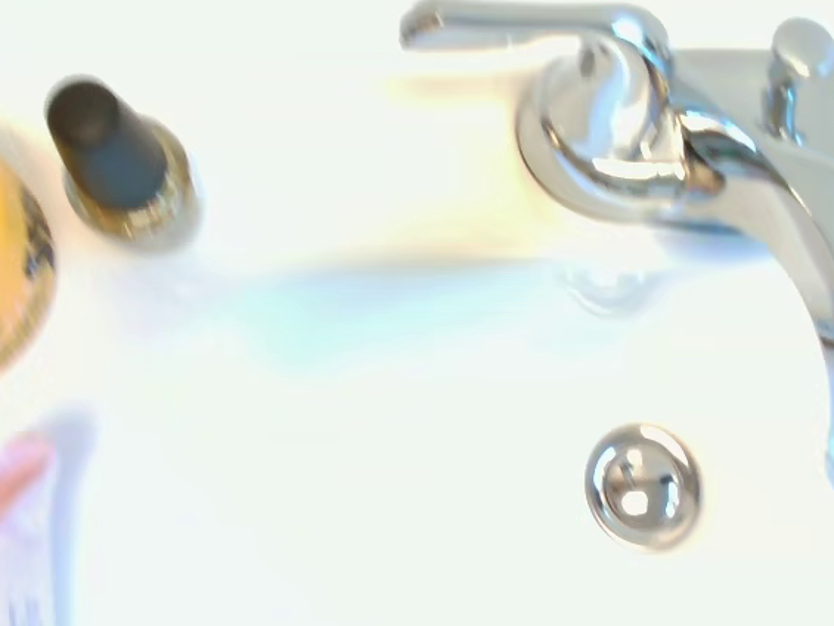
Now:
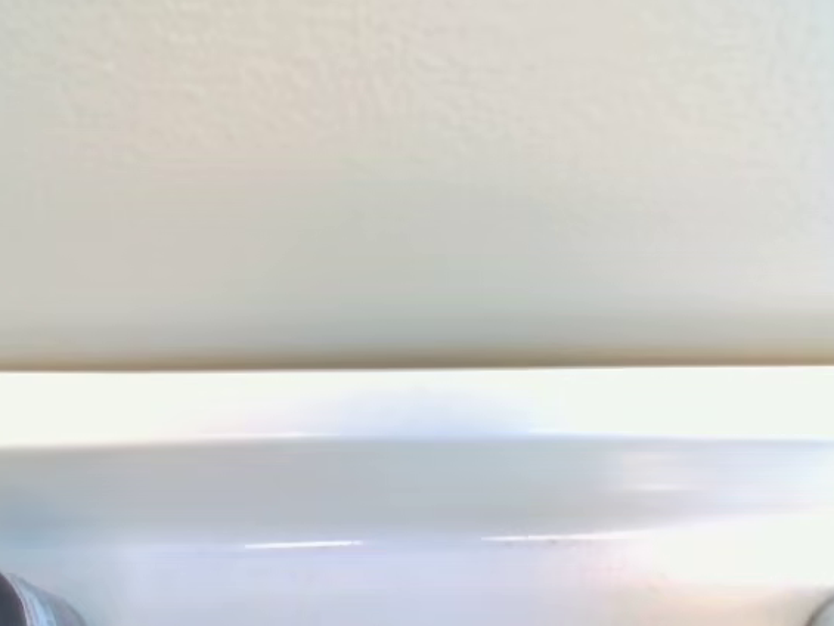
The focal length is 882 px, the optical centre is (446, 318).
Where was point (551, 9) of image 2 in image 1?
out of view
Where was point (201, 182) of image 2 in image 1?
out of view
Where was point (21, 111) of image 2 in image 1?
out of view
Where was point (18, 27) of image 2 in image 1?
out of view
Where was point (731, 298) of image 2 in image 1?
out of view
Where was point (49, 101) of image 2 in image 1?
out of view
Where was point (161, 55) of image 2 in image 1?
out of view
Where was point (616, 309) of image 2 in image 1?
out of view
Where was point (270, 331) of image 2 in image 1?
out of view
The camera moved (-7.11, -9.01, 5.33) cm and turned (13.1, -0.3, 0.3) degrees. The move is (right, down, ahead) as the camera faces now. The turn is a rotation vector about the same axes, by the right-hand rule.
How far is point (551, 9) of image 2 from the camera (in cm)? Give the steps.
Match in image 1: out of view, so can't triangulate
Depth by eye ≈ 20.2 cm
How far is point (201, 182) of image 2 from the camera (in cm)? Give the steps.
Match in image 1: out of view, so can't triangulate
Depth by eye ≈ 22.8 cm
